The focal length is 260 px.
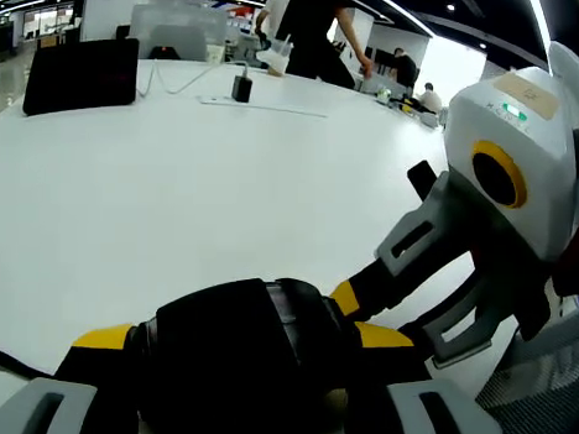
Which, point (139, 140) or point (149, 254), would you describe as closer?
point (149, 254)

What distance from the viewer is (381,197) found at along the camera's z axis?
13.84 inches

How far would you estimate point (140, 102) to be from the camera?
0.39 m

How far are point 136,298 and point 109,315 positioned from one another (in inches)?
0.88

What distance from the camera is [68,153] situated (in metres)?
0.22

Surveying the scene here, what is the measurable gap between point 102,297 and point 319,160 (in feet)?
1.09

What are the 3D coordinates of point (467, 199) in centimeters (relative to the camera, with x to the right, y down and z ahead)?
(9.0, -0.7, 11.0)

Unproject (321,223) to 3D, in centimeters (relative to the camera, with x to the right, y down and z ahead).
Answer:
(3.2, 0.6, 26.1)

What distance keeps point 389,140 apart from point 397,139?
77 mm

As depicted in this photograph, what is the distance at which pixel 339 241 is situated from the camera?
0.25 meters

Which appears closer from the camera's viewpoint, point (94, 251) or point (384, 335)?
point (384, 335)

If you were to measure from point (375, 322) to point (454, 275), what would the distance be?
0.506 feet

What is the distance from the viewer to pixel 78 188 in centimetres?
18.9

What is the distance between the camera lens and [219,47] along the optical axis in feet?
2.60

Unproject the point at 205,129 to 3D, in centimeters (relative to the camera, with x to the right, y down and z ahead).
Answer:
(-12.2, -13.1, 35.9)

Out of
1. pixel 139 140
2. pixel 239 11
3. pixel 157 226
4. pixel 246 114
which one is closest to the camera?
pixel 157 226

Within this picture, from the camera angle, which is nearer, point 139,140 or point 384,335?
point 384,335

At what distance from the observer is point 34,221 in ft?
0.46

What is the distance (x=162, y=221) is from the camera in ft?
0.65

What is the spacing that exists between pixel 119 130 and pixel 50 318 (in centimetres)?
28.1

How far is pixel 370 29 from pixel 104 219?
638.1 centimetres

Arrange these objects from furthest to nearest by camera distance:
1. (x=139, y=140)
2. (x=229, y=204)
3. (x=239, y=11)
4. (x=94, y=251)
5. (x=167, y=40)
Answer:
(x=239, y=11) → (x=167, y=40) → (x=139, y=140) → (x=229, y=204) → (x=94, y=251)

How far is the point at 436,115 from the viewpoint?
1.31 metres
